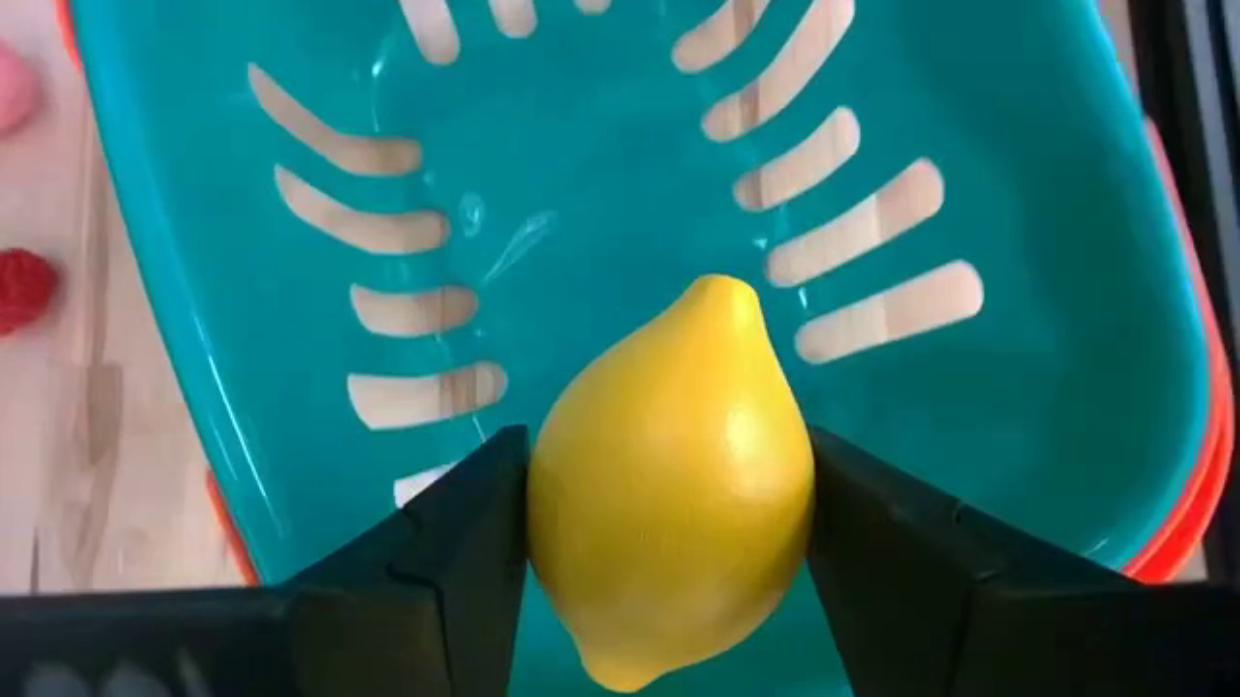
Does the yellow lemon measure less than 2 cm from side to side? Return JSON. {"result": false}
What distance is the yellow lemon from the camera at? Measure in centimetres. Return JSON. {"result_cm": 8.1}
